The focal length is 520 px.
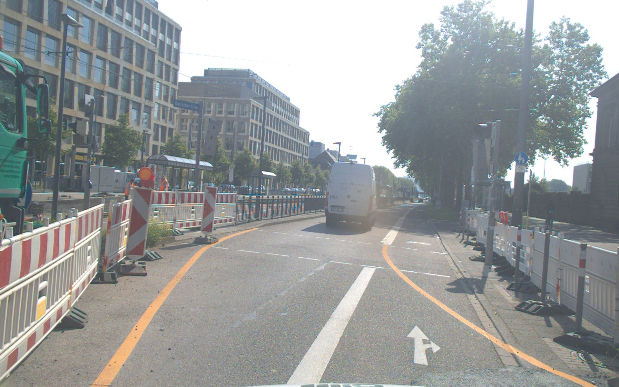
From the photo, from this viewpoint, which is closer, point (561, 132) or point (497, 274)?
point (497, 274)

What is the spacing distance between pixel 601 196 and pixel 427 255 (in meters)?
28.5

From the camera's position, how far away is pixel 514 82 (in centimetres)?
3787

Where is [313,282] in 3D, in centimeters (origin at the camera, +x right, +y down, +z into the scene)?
(-2, 143, 853)

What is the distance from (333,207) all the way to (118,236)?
13859 millimetres

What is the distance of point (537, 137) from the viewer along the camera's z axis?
156ft

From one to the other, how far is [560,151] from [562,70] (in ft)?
26.7

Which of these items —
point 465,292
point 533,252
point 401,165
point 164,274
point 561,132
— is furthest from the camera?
point 401,165

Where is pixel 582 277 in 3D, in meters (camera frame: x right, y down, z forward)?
(3.56, 1.10, 6.93)

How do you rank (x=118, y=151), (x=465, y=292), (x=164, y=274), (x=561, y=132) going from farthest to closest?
(x=118, y=151), (x=561, y=132), (x=465, y=292), (x=164, y=274)

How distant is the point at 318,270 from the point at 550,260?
12.9 feet

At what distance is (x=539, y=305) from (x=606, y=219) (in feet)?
107

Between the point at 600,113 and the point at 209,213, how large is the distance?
35856mm

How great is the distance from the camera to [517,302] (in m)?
8.05

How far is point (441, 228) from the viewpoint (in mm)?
26414

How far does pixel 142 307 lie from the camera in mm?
6010

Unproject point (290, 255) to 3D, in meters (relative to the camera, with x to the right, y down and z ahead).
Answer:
(-0.51, 1.35, 11.29)

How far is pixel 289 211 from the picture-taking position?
79.1ft

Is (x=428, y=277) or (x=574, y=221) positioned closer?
(x=428, y=277)

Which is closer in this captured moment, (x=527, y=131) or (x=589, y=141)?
(x=527, y=131)

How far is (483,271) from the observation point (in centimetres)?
1150

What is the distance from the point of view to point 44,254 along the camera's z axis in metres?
4.14

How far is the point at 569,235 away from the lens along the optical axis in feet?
25.4
